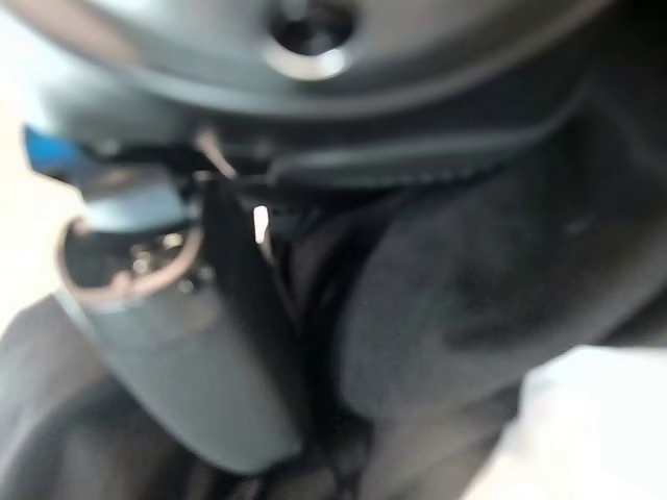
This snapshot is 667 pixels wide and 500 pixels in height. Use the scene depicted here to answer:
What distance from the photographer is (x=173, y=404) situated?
56mm

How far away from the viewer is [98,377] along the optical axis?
0.259 ft

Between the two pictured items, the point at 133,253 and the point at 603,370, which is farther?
the point at 603,370

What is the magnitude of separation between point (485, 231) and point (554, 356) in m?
0.030

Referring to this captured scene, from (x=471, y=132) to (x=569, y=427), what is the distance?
97mm

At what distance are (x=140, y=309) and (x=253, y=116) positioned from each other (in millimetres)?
32

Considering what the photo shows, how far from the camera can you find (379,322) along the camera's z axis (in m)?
0.072

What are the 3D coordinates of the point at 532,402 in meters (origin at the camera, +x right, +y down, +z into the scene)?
(0.062, 0.044, 0.098)

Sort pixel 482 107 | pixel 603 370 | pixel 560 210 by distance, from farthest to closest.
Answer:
pixel 603 370 > pixel 560 210 > pixel 482 107

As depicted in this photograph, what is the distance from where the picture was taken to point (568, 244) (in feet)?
0.214

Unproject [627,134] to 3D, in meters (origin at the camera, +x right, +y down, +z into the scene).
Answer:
(0.052, -0.022, 0.054)

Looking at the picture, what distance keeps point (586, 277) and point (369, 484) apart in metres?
0.072

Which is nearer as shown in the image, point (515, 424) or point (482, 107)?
point (482, 107)

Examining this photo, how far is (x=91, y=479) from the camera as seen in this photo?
73mm

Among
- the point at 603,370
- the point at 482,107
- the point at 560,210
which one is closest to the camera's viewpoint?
the point at 482,107

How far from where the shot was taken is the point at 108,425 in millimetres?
77

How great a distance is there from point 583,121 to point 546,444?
0.092 metres

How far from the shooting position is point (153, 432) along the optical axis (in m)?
0.080

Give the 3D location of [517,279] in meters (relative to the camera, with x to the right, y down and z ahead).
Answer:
(0.040, 0.004, 0.068)

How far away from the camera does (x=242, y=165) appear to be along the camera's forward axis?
0.171 ft

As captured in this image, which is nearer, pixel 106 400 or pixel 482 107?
pixel 482 107

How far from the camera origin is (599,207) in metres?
0.062
